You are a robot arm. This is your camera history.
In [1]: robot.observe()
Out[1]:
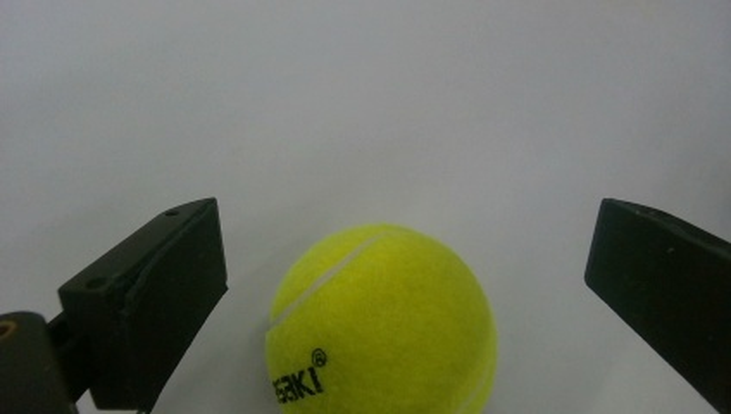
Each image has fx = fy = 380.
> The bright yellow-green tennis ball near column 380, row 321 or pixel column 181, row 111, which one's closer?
It looks like the bright yellow-green tennis ball near column 380, row 321 is nearer.
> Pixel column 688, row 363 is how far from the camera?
It's 2.8 inches away.
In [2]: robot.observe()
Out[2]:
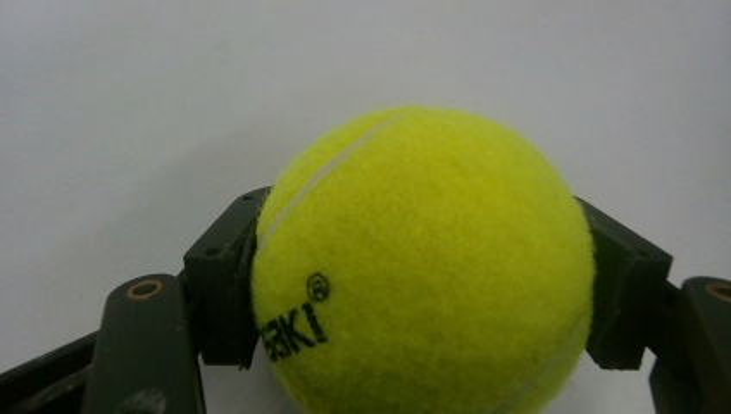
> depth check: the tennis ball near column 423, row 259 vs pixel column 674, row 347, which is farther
Probably pixel column 674, row 347.
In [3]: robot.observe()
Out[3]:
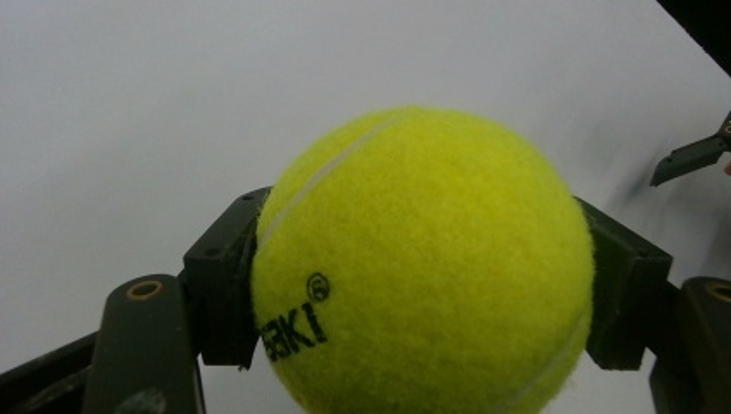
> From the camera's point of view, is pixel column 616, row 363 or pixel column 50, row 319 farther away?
pixel column 50, row 319
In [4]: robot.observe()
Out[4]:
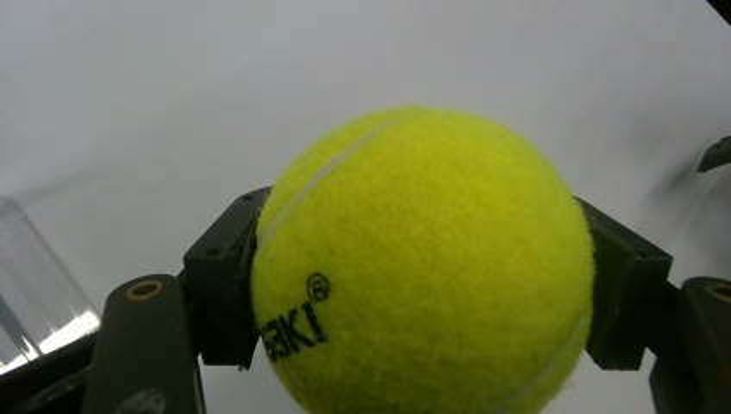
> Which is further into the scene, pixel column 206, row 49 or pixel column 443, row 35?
Pixel column 443, row 35, I'd say.
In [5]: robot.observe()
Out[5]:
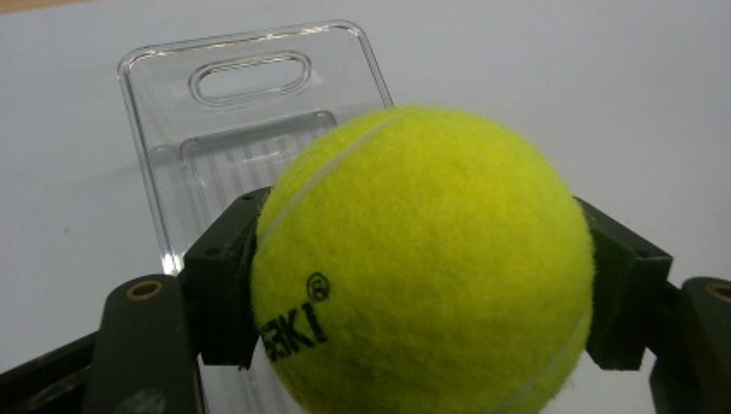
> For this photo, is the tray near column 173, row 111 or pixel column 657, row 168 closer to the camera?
The tray near column 173, row 111 is closest.
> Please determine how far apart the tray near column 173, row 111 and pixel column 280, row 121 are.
The distance is about 2.4 inches.
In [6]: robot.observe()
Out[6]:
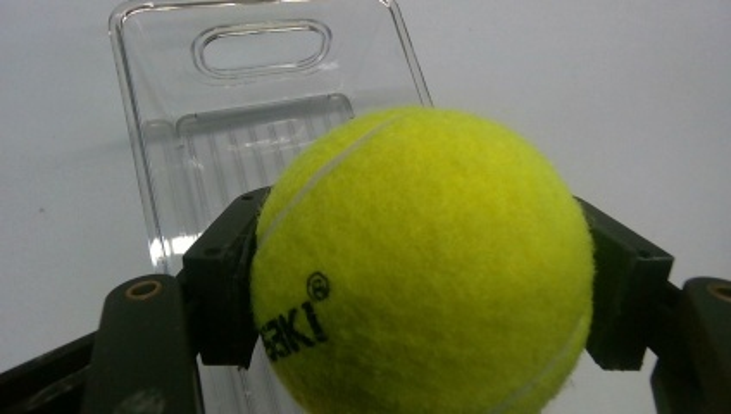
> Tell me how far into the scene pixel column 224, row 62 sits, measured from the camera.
Approximately 8.0 inches.
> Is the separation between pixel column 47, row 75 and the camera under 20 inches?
Yes
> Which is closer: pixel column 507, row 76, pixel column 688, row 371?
Pixel column 688, row 371, it seems.
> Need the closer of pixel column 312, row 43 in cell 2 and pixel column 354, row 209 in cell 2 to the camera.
Pixel column 354, row 209 in cell 2.
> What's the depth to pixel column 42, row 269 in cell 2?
The camera is 3.8 inches from pixel column 42, row 269 in cell 2.
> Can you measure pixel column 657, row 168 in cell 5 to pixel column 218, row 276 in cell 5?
I'd say 12.9 inches.
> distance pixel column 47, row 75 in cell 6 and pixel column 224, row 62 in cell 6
The distance is about 3.4 inches.
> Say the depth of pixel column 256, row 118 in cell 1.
It's 6.4 inches away.
